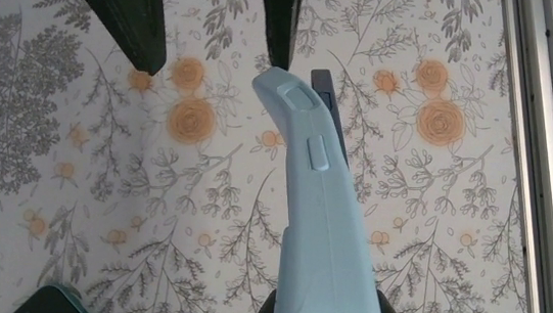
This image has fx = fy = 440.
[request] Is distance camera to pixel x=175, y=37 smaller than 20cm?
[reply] no
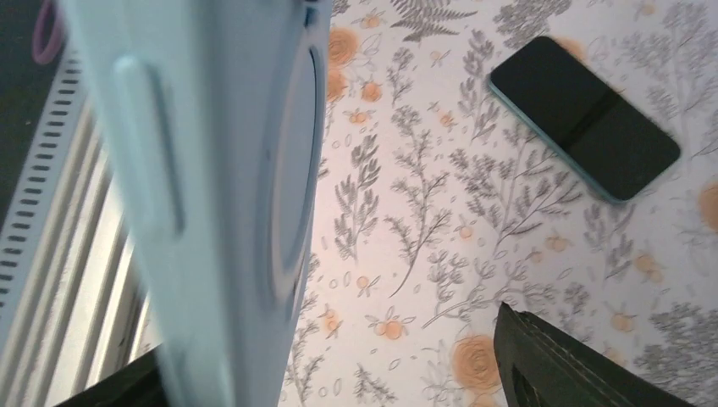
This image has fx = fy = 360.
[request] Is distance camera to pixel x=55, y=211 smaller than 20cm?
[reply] no
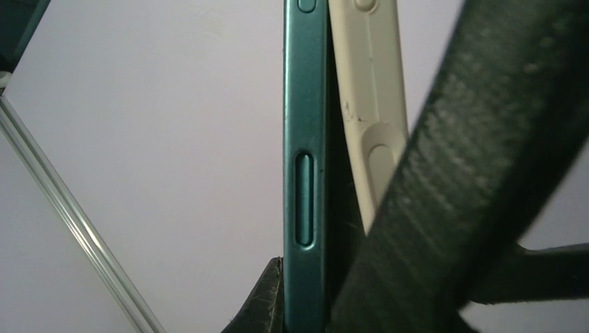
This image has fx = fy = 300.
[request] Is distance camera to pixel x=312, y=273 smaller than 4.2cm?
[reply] no
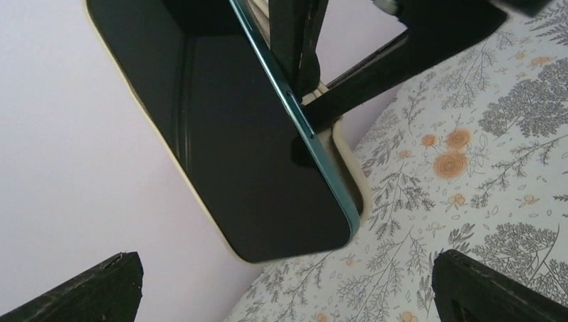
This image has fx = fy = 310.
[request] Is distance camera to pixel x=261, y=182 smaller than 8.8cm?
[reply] no
